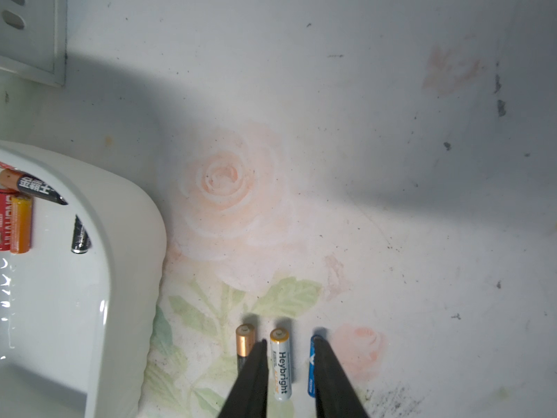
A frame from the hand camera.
Q: Is the white battery at pixel [281, 361] in excess of 70 mm from the lens?
A. No
B. Yes
A: B
Q: Determine the distance from the copper-topped battery at pixel [244, 343] to pixel [555, 129].
A. 150 mm
B. 548 mm
C. 355 mm
D. 230 mm
A: D
Q: Measure how far pixel [434, 237] and the white battery at pixel [281, 361] are from each other.
A. 132 mm
B. 244 mm
C. 72 mm
D. 39 mm
A: A
Q: How far are pixel [125, 33] and pixel [19, 110] from each other?
A. 104 mm
B. 221 mm
A: A
